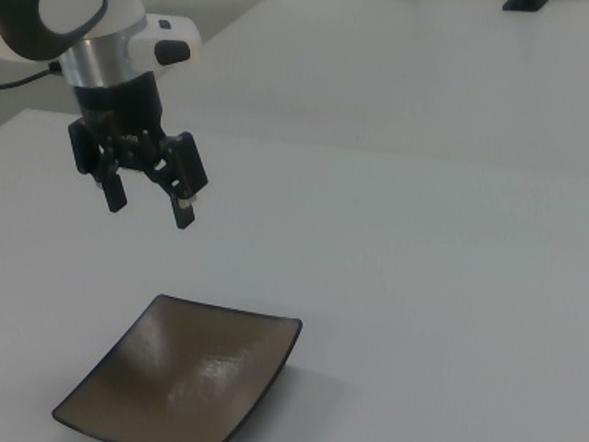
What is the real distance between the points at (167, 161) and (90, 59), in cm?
14.3
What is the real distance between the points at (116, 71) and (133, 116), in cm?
5.1
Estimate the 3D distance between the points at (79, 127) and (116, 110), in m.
0.10
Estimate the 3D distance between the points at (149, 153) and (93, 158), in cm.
10.5
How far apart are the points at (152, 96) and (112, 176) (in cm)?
12.9
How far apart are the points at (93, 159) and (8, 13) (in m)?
0.28
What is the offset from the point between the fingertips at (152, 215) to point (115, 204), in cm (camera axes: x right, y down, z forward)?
-4.2, -1.1, 1.3
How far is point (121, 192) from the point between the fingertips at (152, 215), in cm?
4.7
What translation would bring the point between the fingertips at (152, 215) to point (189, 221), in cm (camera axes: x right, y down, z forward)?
4.4, 0.6, -3.4
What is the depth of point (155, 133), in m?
0.90
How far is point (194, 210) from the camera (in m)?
0.95
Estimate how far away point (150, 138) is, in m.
0.90
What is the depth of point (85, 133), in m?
0.95
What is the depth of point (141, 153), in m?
0.91
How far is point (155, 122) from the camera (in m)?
0.90
